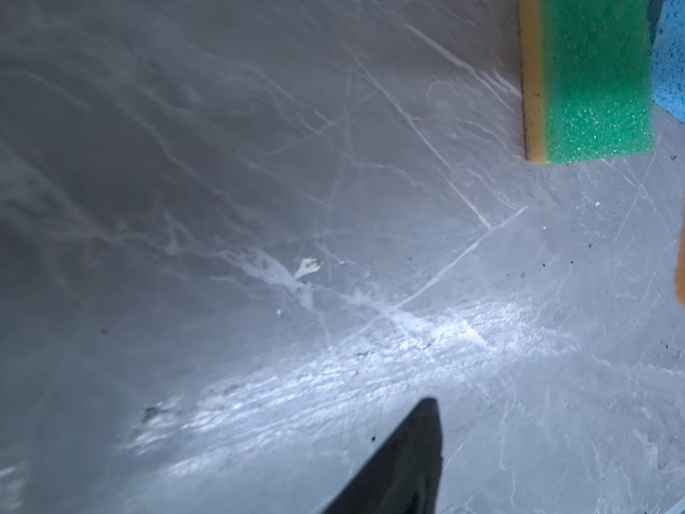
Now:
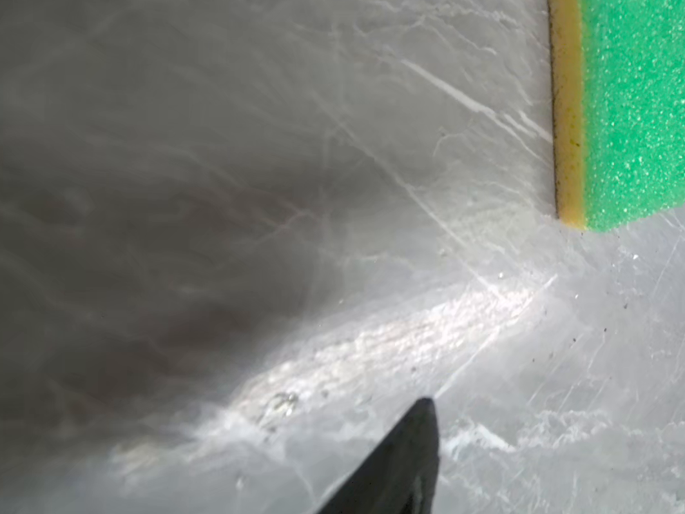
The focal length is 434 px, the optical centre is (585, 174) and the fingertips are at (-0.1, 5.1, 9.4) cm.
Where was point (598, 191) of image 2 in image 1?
[554, 129]
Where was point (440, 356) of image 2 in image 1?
[430, 253]
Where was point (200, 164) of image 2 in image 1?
[266, 79]
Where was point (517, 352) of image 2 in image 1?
[494, 264]
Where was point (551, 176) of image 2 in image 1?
[520, 124]
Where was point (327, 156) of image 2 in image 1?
[350, 85]
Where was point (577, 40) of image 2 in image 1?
[535, 15]
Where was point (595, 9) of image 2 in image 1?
out of view
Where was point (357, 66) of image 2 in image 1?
[372, 24]
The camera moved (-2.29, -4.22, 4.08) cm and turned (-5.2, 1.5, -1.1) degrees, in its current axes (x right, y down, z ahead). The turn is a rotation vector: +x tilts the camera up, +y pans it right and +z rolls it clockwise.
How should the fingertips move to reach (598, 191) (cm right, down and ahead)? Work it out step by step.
Match in image 1: (554, 129)
Lens distortion: small
Without the rotation = (554, 129) rotated by (5.2, -1.5, 1.1) degrees = (543, 88)
Disparity in y = 88 − 191 = -103 px
Pixels from centre = 88 − 174 = -86 px
Depth = (focal length × move down − pixels from centre × move ahead) / disparity = (434 × (-4.22) − (-86) × 4.08) / (-103) = (-1831.48 − (-350.88)) / (-103) = -1480.6 / (-103) = 14.4 cm
Right of the camera = (x − centre x) × depth / focal length = (598 − 585) × 14.4 / 434 = 0.4 cm
Down from the camera = (y − centre y) × depth / focal length = (191 − 174) × 14.4 / 434 = 0.6 cm
Offset = (right, down, depth) − fingertips = (0.4, 0.6, 14.4) − (-0.1, 5.1, 9.4) = (0.5, -4.5, 5.0) cm
Would closing now pinch that exact spot? no
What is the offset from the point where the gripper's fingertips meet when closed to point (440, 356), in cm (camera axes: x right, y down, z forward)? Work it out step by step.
Match in image 1: (430, 253)
Lens distortion: small
Without the rotation = (430, 253) rotated by (5.2, -1.5, 1.1) degrees = (418, 210)
Disparity in y = 210 − 356 = -146 px
Pixels from centre = 210 − 174 = 36 px
Depth = (focal length × move down − pixels from centre × move ahead) / disparity = (434 × (-4.22) − 36 × 4.08) / (-146) = (-1831.48 − 146.88) / (-146) = -1978.36 / (-146) = 13.6 cm
Right of the camera ≈ -4.6 cm
Down from the camera ≈ 5.3 cm
Offset = (right, down, depth) − fingertips = (-4.6, 5.3, 13.6) − (-0.1, 5.1, 9.4) = (-4.5, 0.2, 4.2) cm
Would closing now pinch that exact spot? no
